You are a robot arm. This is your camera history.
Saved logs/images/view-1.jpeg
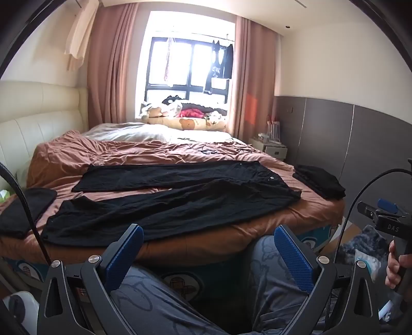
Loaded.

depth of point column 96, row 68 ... 114.9 cm
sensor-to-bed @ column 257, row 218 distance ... 47.2 cm
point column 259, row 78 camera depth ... 177.6 cm
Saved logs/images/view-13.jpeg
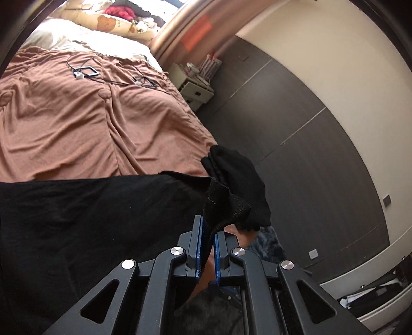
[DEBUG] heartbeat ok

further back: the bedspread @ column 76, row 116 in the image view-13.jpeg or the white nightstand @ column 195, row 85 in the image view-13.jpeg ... The white nightstand
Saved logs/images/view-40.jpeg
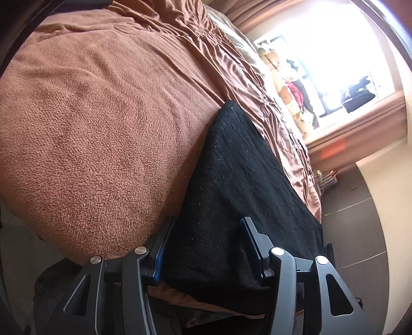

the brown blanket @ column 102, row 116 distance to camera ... 9.8 cm
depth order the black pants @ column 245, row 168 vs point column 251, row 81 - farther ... Point column 251, row 81
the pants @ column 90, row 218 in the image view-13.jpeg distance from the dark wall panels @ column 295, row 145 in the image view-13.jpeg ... 134.9 cm
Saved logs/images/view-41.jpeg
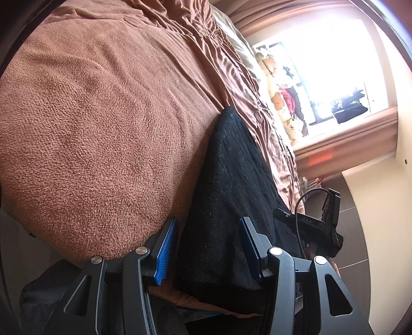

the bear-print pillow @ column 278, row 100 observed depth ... 145.4 cm
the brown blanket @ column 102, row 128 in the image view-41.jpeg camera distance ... 8.8 cm
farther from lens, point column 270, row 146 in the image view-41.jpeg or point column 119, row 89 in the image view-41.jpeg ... Point column 270, row 146 in the image view-41.jpeg
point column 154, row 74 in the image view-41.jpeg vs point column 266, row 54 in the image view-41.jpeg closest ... Point column 154, row 74 in the image view-41.jpeg
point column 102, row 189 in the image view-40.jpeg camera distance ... 8.4 cm
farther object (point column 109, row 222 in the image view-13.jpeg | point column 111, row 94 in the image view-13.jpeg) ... Point column 111, row 94 in the image view-13.jpeg
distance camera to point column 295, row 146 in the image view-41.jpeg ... 164.5 cm
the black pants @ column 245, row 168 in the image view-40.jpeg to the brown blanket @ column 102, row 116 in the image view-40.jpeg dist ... 16.4 cm
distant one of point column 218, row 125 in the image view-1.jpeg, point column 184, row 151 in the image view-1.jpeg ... Point column 218, row 125 in the image view-1.jpeg
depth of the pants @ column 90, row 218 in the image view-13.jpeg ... 19.3 cm
